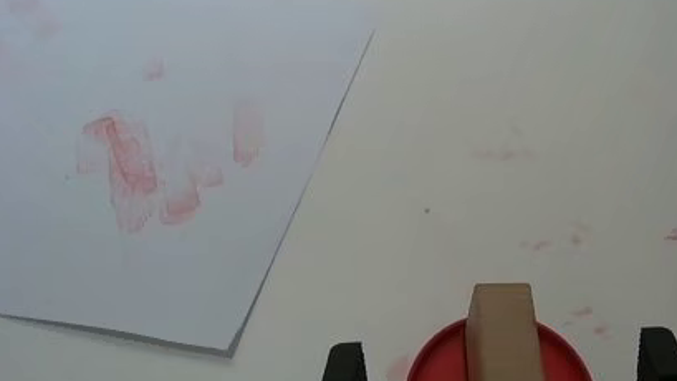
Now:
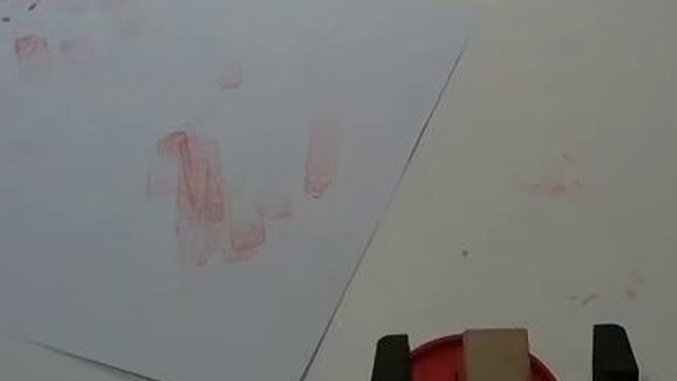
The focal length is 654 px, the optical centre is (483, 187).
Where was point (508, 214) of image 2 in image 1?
[463, 180]
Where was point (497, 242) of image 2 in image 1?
[454, 203]
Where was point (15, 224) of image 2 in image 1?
out of view
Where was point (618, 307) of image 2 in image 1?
[563, 253]
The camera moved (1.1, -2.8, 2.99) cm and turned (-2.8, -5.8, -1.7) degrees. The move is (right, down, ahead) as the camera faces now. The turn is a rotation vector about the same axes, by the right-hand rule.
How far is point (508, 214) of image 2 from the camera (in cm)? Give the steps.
In image 1: (463, 180)
Lens distortion: small
With the camera's turn undone = (463, 180) rotated by (2.8, 5.8, 1.7) degrees = (530, 148)
Shift in y = 148 - 214 = -66 px
Pixels from centre = 148 - 187 = -39 px
Depth = (focal length * move down - pixels from centre * move ahead) / shift = (654 * (-2.8) - (-39) * 2.99) / (-66) = (-1831.2 - (-116.61)) / (-66) = -1714.59 / (-66) = 26.0 cm
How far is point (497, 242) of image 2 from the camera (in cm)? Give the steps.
In image 1: (454, 203)
Lens distortion: small
With the camera's turn undone = (454, 203) rotated by (2.8, 5.8, 1.7) degrees = (520, 171)
Shift in y = 171 - 242 = -71 px
Pixels from centre = 171 - 187 = -16 px
Depth = (focal length * move down - pixels from centre * move ahead) / shift = (654 * (-2.8) - (-16) * 2.99) / (-71) = (-1831.2 - (-47.84)) / (-71) = -1783.36 / (-71) = 25.1 cm
